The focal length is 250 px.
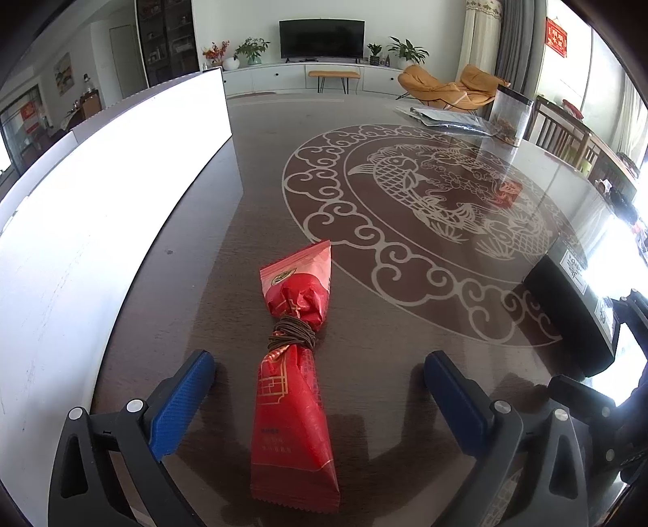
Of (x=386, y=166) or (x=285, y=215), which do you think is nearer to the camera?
(x=285, y=215)

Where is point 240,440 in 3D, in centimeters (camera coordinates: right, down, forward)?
(-3.5, 7.3, 9.3)

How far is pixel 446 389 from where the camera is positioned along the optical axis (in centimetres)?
8.3

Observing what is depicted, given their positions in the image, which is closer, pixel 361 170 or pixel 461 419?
pixel 461 419

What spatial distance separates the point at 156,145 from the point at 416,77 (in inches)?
87.52

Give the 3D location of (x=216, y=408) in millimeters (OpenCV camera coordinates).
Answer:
(-48, 61, 102)

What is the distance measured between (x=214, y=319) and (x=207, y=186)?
5.58 inches

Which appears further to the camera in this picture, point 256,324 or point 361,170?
point 361,170

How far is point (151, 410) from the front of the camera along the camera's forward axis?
0.197ft

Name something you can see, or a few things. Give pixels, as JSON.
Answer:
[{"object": "white box", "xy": [114, 170]}]

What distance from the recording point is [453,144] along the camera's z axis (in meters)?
0.283

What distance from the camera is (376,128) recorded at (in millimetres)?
292

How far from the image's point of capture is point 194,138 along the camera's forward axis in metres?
0.196

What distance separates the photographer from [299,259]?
0.407 feet

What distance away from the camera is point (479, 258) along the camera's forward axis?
0.156m

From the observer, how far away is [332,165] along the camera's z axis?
22.2 cm

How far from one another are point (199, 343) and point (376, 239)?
12.7cm

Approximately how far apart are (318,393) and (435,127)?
1.396 feet
